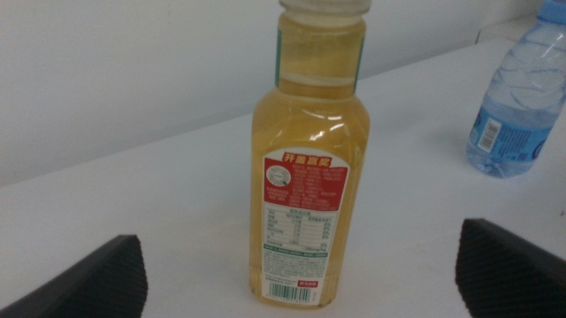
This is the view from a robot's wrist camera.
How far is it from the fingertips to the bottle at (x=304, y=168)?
Something like 7.7 cm.
